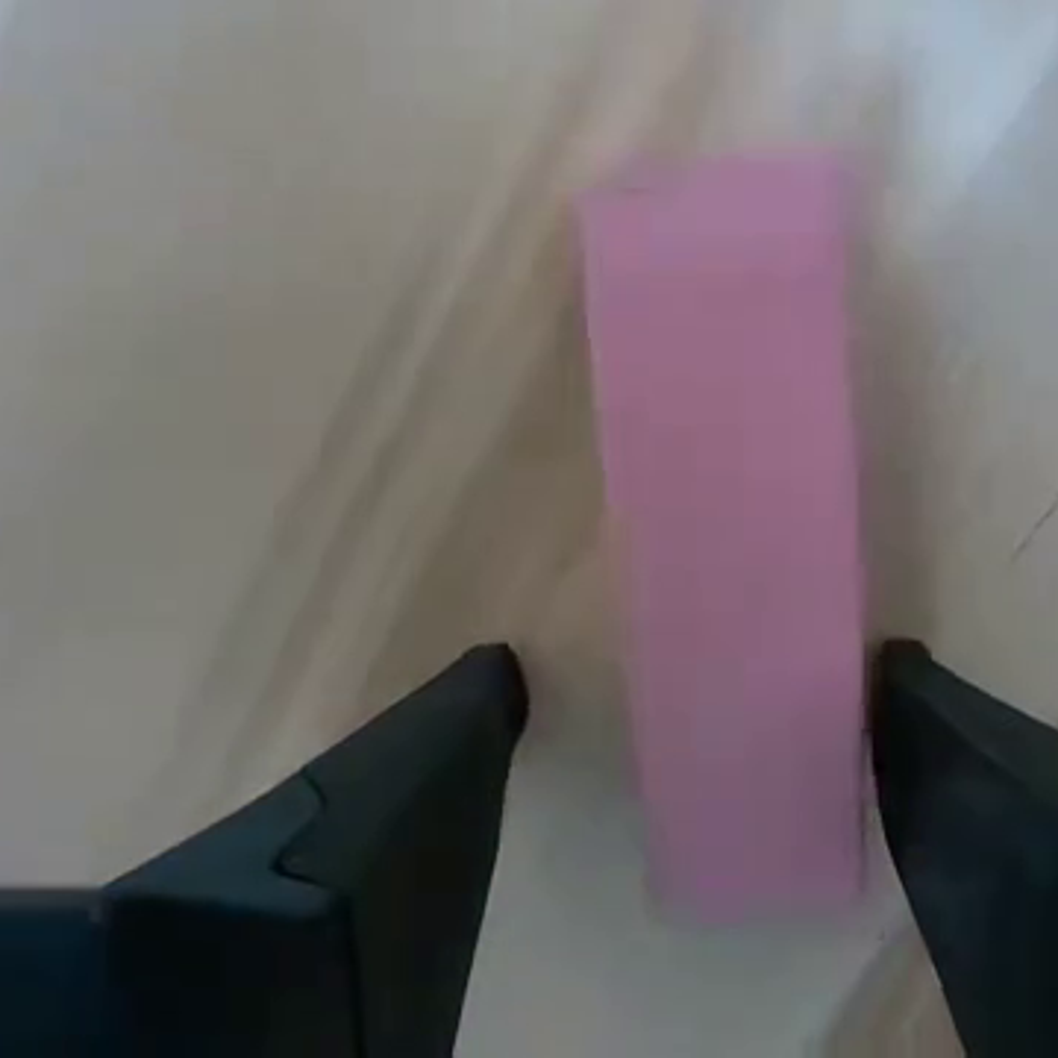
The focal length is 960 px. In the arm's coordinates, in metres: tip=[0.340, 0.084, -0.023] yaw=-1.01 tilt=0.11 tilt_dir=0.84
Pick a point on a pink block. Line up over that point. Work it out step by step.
Pink block: at (715, 236)
Spot straight below the gripper: (696, 703)
Error right in the image ≈ 0.000 m
Error up in the image ≈ 0.051 m
Image right, in the arm's axes = (cos(yaw), sin(yaw)) = (cos(-1.01), sin(-1.01)) = (0.532, -0.847)
Image up, in the arm's axes = (-sin(yaw), cos(yaw)) = (0.847, 0.532)
Move = error right × image right + error up × image up = 0.000 × (0.532, -0.847) + 0.051 × (0.847, 0.532) = (0.043, 0.027) m
New position = tip + move = (0.340, 0.084) + (0.043, 0.027) = (0.383, 0.111) m
Length of the move = √(0.043² + 0.027²) = 0.051 m
Lined up to begin with (within 0.02 m)? 0.051 ≥ 0.02, so no
